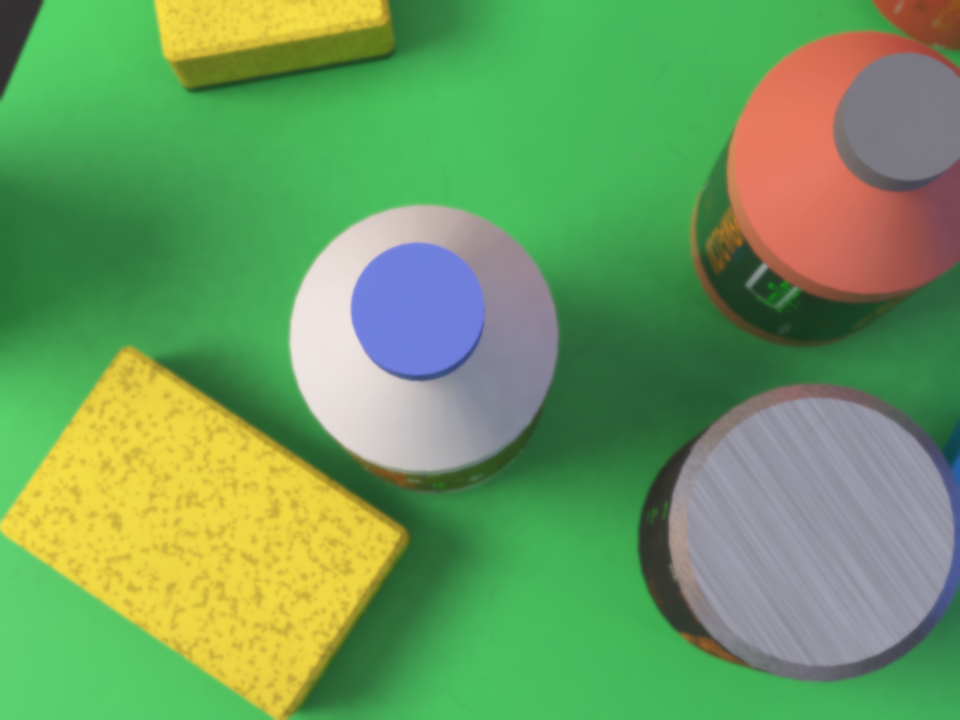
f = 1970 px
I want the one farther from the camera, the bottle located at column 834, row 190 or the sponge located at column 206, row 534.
The sponge.
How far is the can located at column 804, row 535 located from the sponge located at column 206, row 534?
17.6 centimeters.
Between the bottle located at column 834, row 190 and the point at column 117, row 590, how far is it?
23.3 centimeters.
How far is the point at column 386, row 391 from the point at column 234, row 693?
16.5 centimeters.
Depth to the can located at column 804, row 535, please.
48.6 centimeters.
